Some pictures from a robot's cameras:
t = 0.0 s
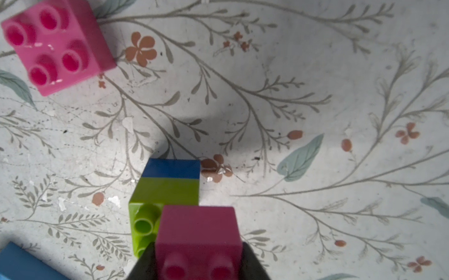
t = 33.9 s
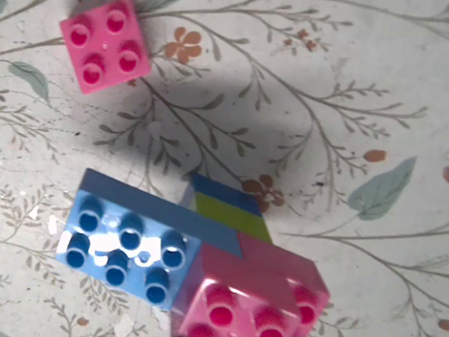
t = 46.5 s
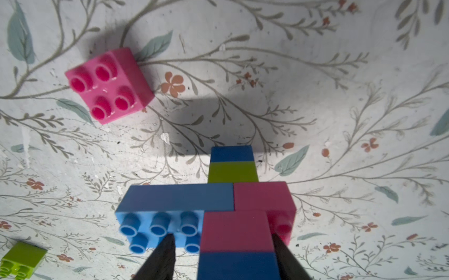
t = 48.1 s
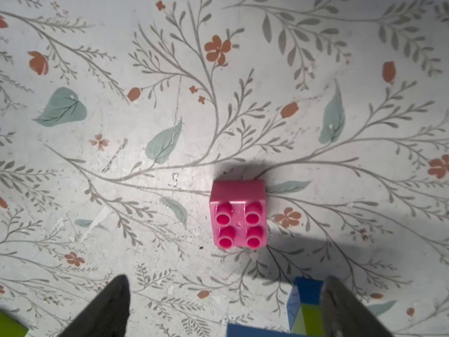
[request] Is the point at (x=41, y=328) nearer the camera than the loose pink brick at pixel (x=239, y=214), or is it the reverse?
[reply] the loose pink brick at pixel (x=239, y=214)
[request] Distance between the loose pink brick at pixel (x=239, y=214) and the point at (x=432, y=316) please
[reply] 17.8 centimeters
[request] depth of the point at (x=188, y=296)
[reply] 21.6 centimeters
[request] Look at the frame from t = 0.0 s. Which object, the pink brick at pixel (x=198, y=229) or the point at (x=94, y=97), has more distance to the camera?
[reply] the point at (x=94, y=97)
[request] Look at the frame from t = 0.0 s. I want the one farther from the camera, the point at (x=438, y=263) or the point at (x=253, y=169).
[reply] the point at (x=438, y=263)
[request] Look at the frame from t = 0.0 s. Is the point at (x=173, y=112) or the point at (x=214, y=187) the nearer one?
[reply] the point at (x=173, y=112)
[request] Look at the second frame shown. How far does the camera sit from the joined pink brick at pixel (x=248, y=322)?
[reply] 15.8 centimeters
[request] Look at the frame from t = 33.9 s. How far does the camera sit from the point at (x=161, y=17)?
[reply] 19.1 centimeters
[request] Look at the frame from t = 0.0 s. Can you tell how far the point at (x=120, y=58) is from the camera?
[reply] 10.5 centimeters
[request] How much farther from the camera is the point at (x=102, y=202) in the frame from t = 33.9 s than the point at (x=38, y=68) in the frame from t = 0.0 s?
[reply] 7.3 centimeters
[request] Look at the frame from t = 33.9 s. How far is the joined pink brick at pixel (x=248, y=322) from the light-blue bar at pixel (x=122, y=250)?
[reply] 4.7 centimeters
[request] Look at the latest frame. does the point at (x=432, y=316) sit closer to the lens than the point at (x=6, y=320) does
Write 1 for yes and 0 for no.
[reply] 1
